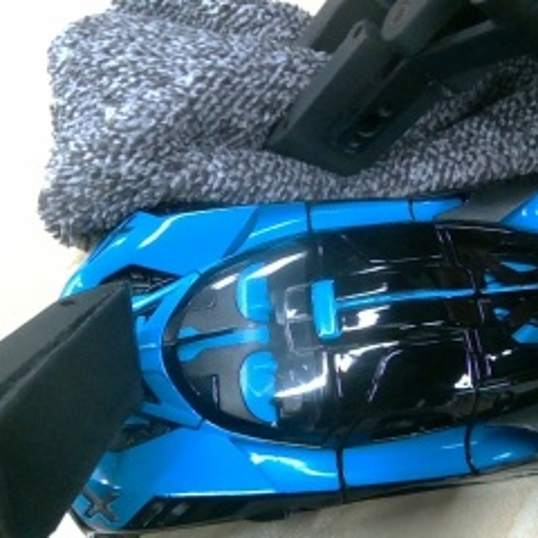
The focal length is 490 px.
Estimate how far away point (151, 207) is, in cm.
10.7
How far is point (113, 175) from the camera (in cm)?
10.4
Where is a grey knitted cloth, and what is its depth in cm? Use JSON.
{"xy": [180, 72], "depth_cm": 10.5}
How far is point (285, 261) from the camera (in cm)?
9.9
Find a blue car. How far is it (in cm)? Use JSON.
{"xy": [375, 335], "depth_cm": 8.5}
